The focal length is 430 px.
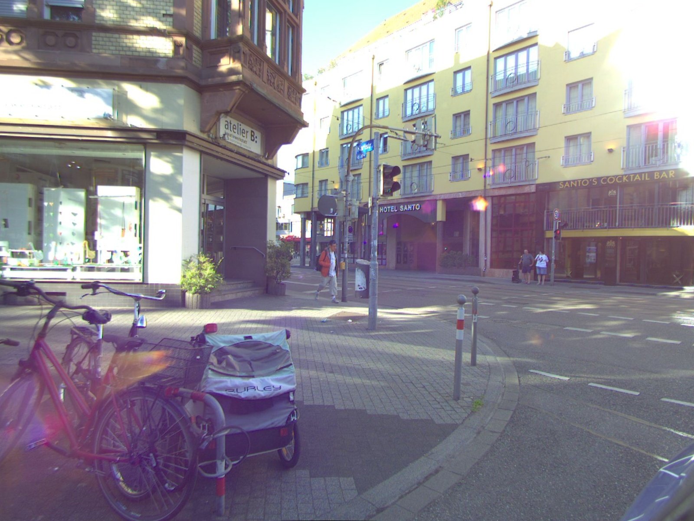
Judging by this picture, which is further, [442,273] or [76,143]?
[442,273]

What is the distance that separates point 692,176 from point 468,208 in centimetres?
1249

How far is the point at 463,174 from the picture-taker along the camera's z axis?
28229mm

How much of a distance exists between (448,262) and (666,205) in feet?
39.1

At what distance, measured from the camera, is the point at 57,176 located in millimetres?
13508

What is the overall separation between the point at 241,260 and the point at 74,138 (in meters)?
5.11

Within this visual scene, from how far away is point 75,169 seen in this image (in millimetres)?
12151

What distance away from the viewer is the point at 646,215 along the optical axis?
20.8m

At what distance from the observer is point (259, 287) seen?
38.0 ft

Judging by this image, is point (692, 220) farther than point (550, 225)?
No

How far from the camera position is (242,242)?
12.1 meters

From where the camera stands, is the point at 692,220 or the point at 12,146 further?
the point at 692,220

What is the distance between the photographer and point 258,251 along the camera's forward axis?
39.2 feet

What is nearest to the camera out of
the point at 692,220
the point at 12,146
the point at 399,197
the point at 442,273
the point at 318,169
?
the point at 12,146

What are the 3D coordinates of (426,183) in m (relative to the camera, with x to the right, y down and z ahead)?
(5.54, -5.15, 30.35)

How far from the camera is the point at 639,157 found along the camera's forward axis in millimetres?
21356

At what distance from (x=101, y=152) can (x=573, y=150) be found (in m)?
23.0

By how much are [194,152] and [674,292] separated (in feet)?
63.4

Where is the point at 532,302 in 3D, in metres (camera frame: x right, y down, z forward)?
(5.33, 1.17, 12.68)

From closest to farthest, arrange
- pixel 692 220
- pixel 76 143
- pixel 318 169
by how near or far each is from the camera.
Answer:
pixel 76 143 < pixel 692 220 < pixel 318 169

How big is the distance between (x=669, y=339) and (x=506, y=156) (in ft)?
67.8

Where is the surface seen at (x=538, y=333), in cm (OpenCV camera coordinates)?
(348, 128, 803)

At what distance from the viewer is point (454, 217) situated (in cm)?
4083
